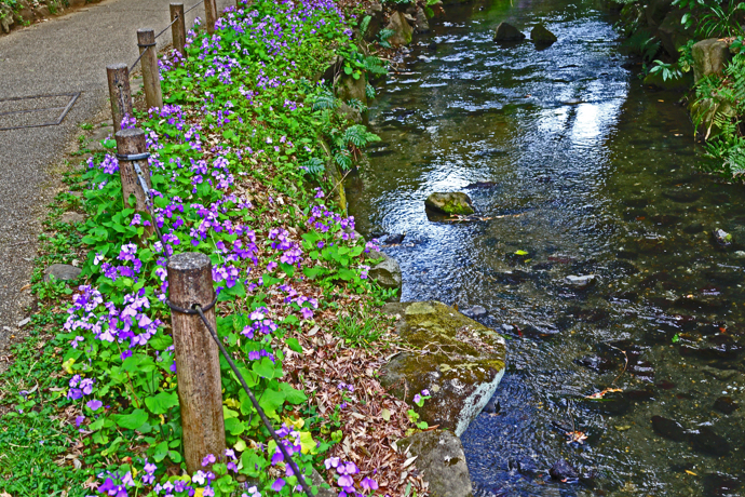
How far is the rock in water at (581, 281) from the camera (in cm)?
695.3
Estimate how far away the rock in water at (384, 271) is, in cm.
656.2
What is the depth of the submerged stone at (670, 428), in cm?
516.4
